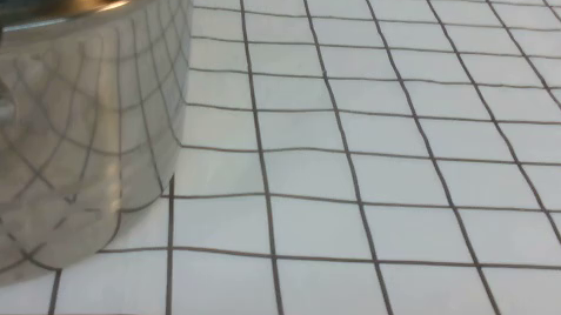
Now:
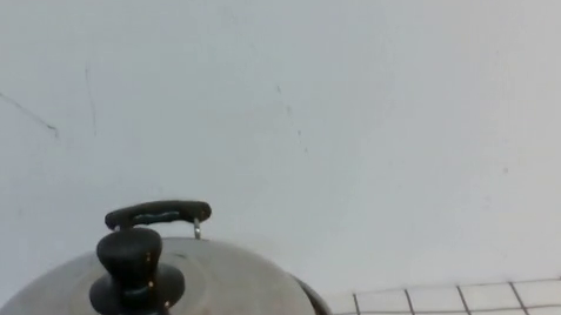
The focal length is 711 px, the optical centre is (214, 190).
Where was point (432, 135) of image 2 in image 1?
out of view
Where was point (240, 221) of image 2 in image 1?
out of view
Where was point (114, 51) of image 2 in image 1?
out of view
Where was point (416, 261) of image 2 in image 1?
out of view
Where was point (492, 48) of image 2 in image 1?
out of view
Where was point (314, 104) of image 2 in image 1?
out of view
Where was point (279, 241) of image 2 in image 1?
out of view
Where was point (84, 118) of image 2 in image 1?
out of view
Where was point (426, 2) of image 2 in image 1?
out of view
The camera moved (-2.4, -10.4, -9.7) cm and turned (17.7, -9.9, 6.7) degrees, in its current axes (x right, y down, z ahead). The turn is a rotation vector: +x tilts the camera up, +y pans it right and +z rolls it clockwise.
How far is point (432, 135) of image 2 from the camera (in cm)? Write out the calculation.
In image 1: out of view, so can't triangulate
Estimated depth ≈ 60.5 cm
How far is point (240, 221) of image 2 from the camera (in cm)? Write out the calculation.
In image 1: out of view, so can't triangulate
Estimated depth ≈ 65.0 cm
